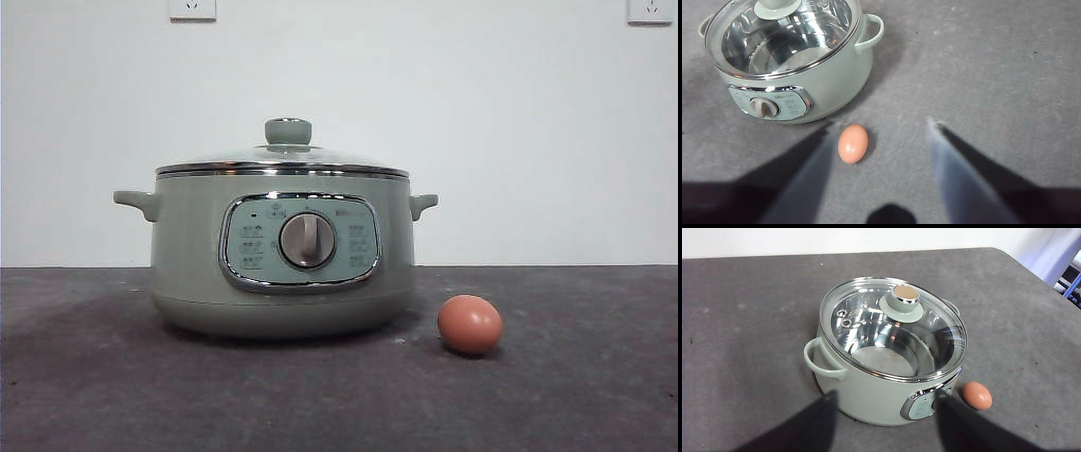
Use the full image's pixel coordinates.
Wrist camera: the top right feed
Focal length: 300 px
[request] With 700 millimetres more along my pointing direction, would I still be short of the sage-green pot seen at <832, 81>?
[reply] nope
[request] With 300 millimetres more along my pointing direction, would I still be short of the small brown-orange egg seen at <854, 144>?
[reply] nope
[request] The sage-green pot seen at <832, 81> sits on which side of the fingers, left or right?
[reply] left
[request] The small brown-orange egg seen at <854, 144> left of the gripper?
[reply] yep
